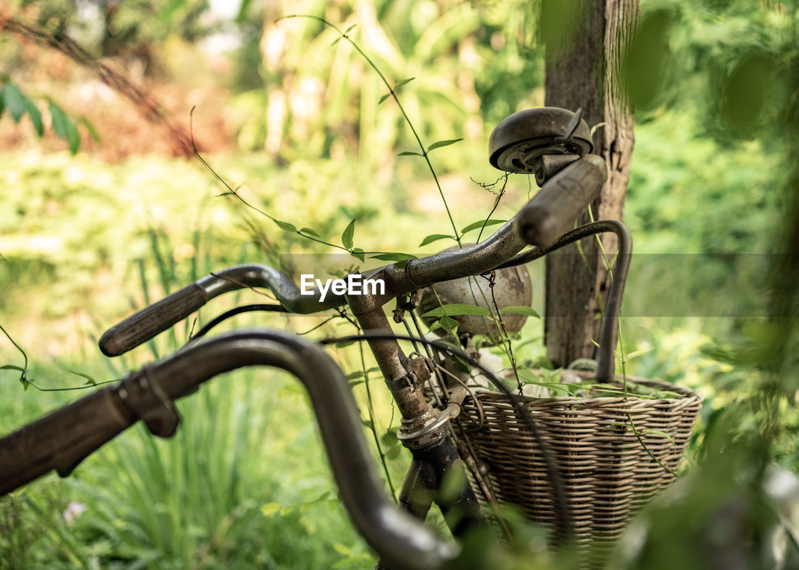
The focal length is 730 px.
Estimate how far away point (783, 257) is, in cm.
44.5
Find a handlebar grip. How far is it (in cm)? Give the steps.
Pixel: (153, 320)
Opposite edges: (100, 350), (205, 290)
Span in pixels = √((205 − 100)² + (350 − 290)²) = 121 px
Physical span ≈ 11.8 cm
Depth = focal length × physical span / span in pixels = 730 × 11.8 / 121 = 71.2 cm
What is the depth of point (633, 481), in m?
0.870
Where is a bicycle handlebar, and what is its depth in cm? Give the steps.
Pixel: (394, 279)
Opposite edges: (99, 342), (598, 191)
Span in pixels = √((598 − 99)² + (342 − 191)²) = 521 px
Physical span ≈ 49.7 cm
Depth = focal length × physical span / span in pixels = 730 × 49.7 / 521 = 69.6 cm
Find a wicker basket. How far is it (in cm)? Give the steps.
Pixel: (583, 453)
Opposite edges: (478, 456), (684, 449)
Span in pixels = √((684 − 478)² + (456 − 449)²) = 206 px
Physical span ≈ 24.0 cm
Depth = focal length × physical span / span in pixels = 730 × 24.0 / 206 = 85.0 cm
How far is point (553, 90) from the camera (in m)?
1.226
